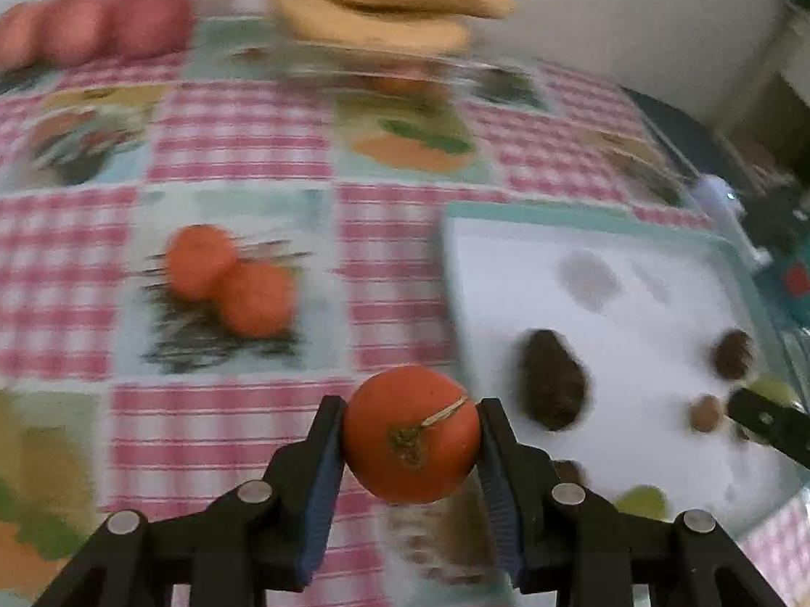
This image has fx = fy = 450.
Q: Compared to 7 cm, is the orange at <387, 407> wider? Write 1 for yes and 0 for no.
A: 0
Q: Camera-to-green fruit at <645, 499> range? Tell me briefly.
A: 18.7 cm or so.
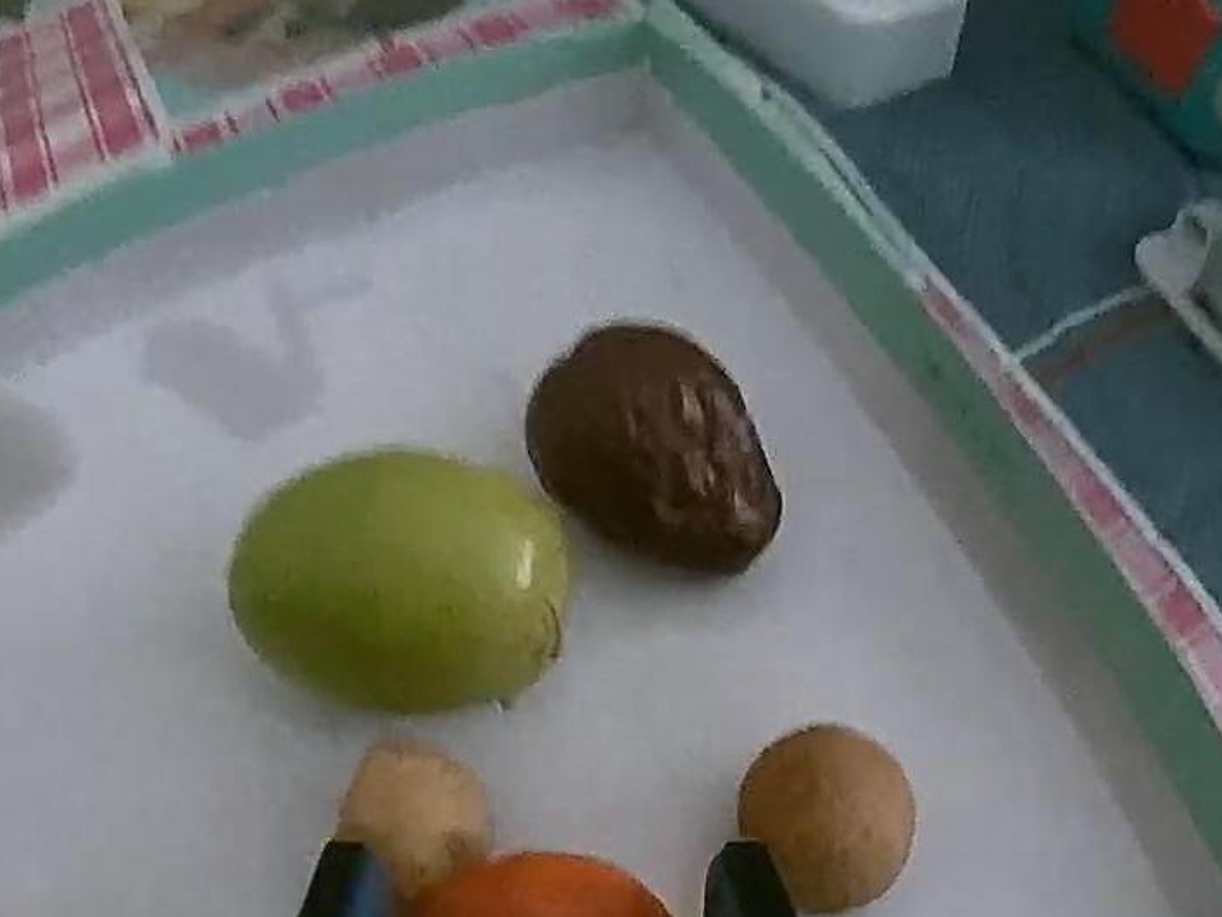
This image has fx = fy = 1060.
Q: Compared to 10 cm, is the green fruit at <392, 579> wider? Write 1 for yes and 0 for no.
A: 0
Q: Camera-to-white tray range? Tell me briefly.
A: 16.2 cm or so.
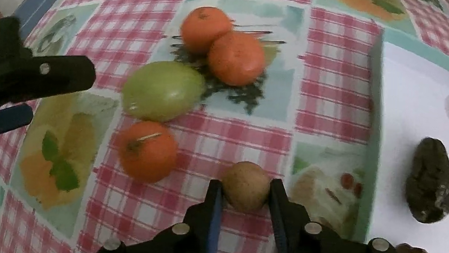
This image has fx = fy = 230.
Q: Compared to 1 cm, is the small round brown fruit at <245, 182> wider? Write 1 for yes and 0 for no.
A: 1
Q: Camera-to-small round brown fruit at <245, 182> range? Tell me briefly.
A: 10.7 cm or so.
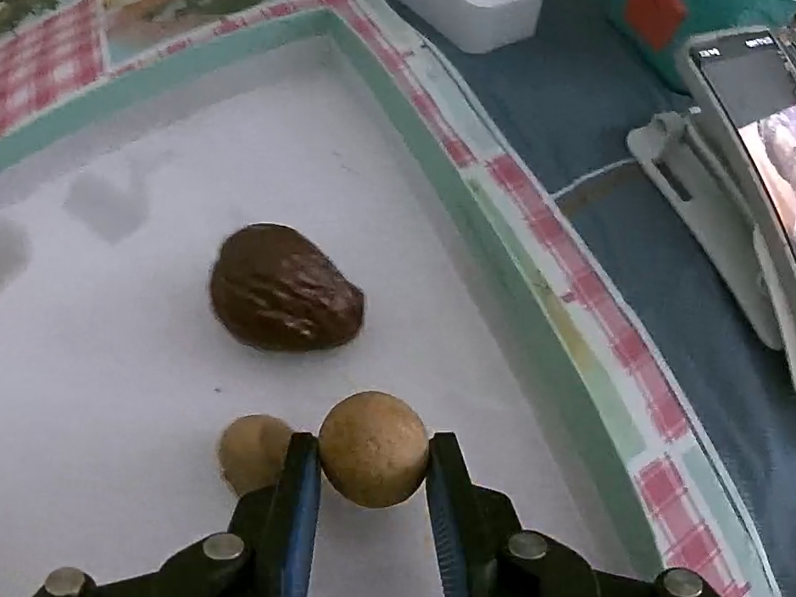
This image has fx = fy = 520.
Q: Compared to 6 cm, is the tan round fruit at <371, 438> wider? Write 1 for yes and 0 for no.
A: 0
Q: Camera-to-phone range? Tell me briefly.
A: 14.1 cm or so.
